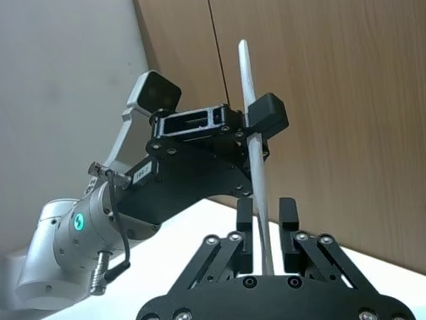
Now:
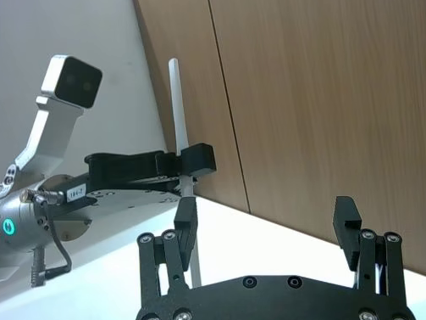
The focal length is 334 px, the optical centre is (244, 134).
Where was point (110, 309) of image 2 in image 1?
[110, 309]
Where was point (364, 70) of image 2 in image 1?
[364, 68]
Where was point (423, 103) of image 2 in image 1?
[423, 101]
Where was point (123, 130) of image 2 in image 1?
hidden
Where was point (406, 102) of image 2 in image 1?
[406, 100]
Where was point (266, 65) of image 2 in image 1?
[266, 65]
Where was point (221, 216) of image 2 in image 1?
[221, 216]
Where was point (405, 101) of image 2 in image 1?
[404, 100]
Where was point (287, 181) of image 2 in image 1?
[287, 180]
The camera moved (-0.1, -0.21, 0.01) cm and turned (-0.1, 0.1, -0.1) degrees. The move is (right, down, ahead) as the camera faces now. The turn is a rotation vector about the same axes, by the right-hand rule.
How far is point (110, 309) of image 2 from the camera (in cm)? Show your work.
Match in image 1: (110, 309)
Lens distortion: small
Without the rotation = (110, 309) rotated by (0.1, -0.1, 0.1) degrees = (109, 308)
Disparity in x = 109 - 110 = -1 px, too small to triangulate
Depth by eye ≈ 50.4 cm
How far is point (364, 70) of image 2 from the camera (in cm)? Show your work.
Match in image 1: (364, 68)
Lens distortion: small
Without the rotation = (364, 68) rotated by (0.1, -0.1, 0.1) degrees = (363, 68)
Disparity in y = 68 - 70 = -2 px, too small to triangulate
Depth by eye ≈ 42.8 cm
